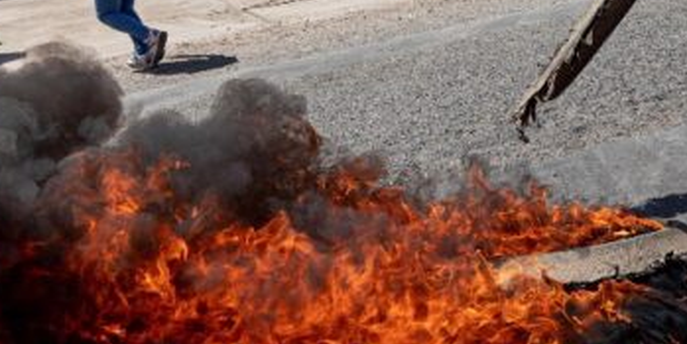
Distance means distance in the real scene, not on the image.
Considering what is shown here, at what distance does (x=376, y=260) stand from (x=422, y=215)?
62 centimetres

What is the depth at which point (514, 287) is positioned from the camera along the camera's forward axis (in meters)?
3.34

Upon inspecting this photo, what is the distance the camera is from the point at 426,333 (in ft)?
10.4

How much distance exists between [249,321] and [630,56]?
4805mm

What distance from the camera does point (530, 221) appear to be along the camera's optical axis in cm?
387

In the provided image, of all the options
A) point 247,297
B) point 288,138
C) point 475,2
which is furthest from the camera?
point 475,2

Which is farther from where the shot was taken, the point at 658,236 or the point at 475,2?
the point at 475,2

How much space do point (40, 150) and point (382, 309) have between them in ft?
5.25

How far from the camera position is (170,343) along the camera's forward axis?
10.6ft

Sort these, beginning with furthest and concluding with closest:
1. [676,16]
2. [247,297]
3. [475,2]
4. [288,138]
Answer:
1. [475,2]
2. [676,16]
3. [288,138]
4. [247,297]

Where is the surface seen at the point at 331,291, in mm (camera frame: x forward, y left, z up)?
(3246, 38, -381)

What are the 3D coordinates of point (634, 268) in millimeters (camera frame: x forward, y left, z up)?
(3547, -1011, -333)

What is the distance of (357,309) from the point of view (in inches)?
128

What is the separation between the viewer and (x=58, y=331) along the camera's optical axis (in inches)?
129

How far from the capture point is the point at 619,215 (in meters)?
3.99

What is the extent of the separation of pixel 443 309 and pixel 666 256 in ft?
3.04

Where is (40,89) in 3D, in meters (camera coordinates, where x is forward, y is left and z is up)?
(4.19, 1.27, 0.35)

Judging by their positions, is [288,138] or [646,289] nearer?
[646,289]

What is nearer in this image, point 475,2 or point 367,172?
point 367,172

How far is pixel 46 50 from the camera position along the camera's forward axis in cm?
439

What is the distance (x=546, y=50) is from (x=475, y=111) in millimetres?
1635

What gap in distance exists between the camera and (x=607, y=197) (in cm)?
478

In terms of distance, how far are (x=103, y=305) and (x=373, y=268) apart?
88cm
